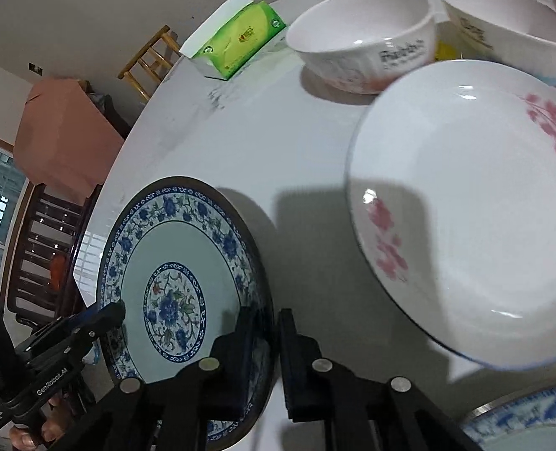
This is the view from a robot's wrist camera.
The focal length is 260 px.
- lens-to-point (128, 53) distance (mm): 1196
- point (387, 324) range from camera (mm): 96
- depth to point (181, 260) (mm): 156
